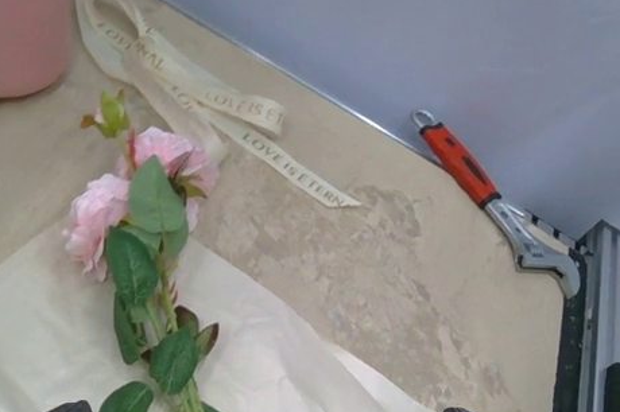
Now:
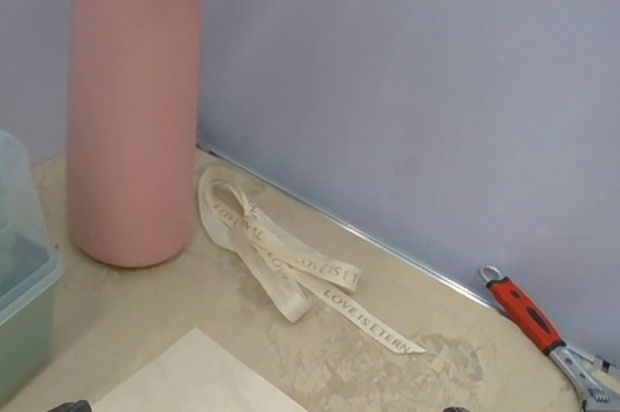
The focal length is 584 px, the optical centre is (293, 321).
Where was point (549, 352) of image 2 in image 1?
[485, 205]
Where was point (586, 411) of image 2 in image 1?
[523, 266]
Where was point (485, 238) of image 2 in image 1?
[420, 77]
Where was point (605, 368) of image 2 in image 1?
[535, 222]
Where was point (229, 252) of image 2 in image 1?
[124, 84]
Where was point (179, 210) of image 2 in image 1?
[54, 20]
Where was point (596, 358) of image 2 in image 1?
[525, 212]
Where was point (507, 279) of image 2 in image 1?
[441, 125]
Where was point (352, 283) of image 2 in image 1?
[276, 124]
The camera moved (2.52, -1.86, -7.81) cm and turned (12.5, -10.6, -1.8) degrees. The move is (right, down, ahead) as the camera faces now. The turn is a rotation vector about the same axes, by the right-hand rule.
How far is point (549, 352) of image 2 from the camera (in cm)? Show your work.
In image 1: (485, 205)
Lens distortion: small
Without the rotation = (485, 205) rotated by (-12.5, 10.6, 1.8) degrees = (611, 338)
Parallax in x = 611 - 549 = 62 px
Pixels from centre = 611 - 293 = 318 px
Depth = (focal length * move right - pixels from centre * move ahead) / parallax = (584 * 2.52 - 318 * (-7.81)) / 62 = (1471.68 - (-2483.58)) / 62 = 3955.26 / 62 = 63.8 cm
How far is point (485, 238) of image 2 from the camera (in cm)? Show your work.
In image 1: (420, 77)
Lens distortion: small
Without the rotation = (420, 77) rotated by (-12.5, 10.6, 1.8) degrees = (533, 212)
Parallax in x = 533 - 485 = 48 px
Pixels from centre = 533 - 293 = 240 px
Depth = (focal length * move right - pixels from centre * move ahead) / parallax = (584 * 2.52 - 240 * (-7.81)) / 48 = (1471.68 - (-1874.4)) / 48 = 3346.08 / 48 = 69.7 cm
